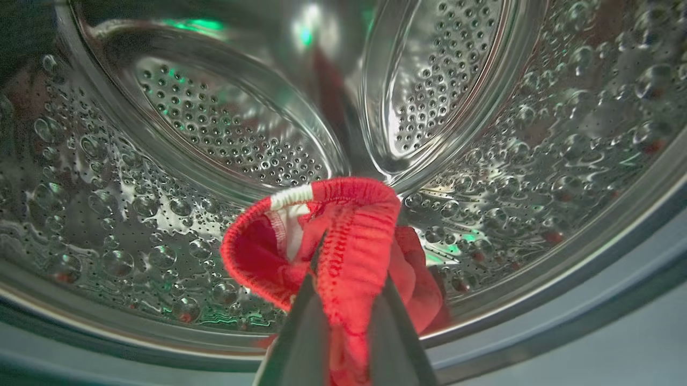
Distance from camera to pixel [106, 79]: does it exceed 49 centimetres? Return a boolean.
False
